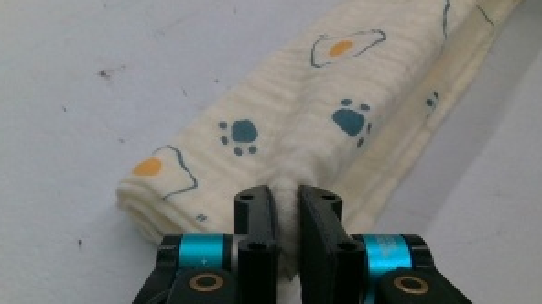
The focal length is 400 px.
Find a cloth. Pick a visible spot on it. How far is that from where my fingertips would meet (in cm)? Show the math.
Where the fingertips would meet: pixel (279, 227), depth ≈ 11.4 cm
Cloth: pixel (325, 123), depth ≈ 13.0 cm
Forward = object depth - fingertip depth = 13.0 - 11.4 = 1.6 cm
Right of the fingertips ≈ 1.6 cm
Down from the fingertips ≈ -3.3 cm
Total distance = √(forward² + right² + down²) = √(1.6² + 1.6² + (-3.3)²) = 4.0 cm
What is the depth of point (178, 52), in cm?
19.8
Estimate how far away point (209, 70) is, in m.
0.192
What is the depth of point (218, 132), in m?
0.141
